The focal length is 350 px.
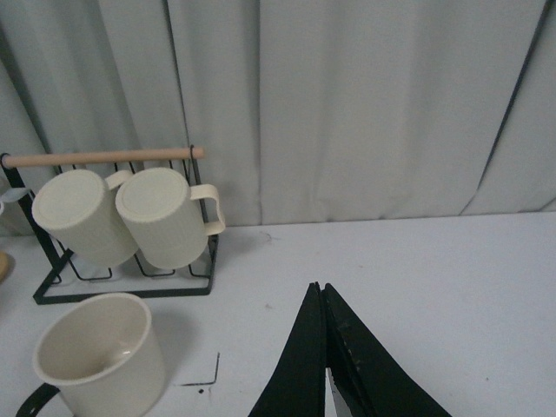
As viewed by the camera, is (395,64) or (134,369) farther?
(395,64)

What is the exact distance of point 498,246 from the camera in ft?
1.704

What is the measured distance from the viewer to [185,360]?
36.7 centimetres

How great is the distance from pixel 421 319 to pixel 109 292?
0.389m

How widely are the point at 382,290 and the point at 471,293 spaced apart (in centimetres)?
11.3

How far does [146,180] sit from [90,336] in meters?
0.165

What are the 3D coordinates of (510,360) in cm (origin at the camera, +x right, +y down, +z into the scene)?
(24.5, 15.7, 36.2)

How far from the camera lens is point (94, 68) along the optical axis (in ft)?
1.322

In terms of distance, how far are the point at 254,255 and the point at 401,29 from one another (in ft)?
1.134

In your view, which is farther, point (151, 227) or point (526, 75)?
point (526, 75)

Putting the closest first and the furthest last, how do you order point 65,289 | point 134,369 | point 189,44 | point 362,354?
point 362,354
point 134,369
point 189,44
point 65,289

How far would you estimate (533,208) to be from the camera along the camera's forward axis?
58.5 cm

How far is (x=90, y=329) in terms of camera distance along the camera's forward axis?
0.335 meters

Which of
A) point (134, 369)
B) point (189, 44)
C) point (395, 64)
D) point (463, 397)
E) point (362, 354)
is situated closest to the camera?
point (362, 354)

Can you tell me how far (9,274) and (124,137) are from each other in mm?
262

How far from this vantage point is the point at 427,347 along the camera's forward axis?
37.7 centimetres

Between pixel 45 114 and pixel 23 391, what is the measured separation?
32.4 cm

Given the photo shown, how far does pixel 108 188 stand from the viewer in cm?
36.2

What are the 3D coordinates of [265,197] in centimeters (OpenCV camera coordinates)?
(-2.0, -2.3, 53.0)

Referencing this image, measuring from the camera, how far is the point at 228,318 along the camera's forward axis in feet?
1.360

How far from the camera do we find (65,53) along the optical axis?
0.383 metres

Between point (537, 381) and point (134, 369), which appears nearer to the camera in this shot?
point (134, 369)

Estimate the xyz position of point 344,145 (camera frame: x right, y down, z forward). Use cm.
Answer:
(9.1, -9.2, 47.6)
